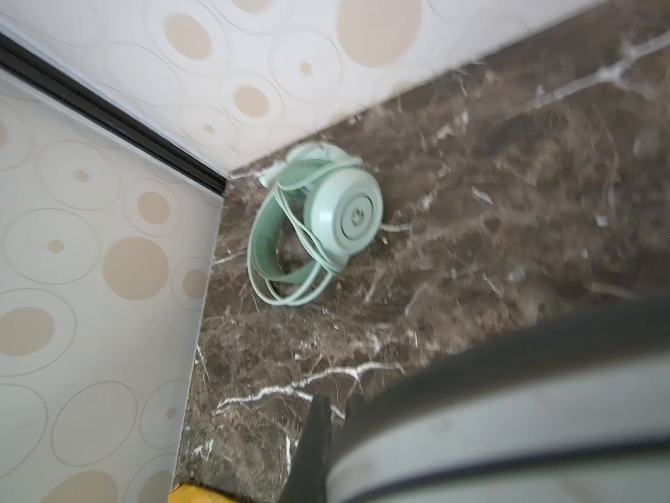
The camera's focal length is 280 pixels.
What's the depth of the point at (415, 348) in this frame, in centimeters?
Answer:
30.3 centimeters.
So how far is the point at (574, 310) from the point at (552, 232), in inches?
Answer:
2.8 inches.
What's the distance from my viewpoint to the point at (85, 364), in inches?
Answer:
16.5 inches.
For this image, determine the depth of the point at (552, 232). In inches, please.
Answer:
10.6 inches.
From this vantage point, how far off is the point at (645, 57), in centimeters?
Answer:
27.1 centimeters.
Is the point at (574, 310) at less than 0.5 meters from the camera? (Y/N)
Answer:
Y.
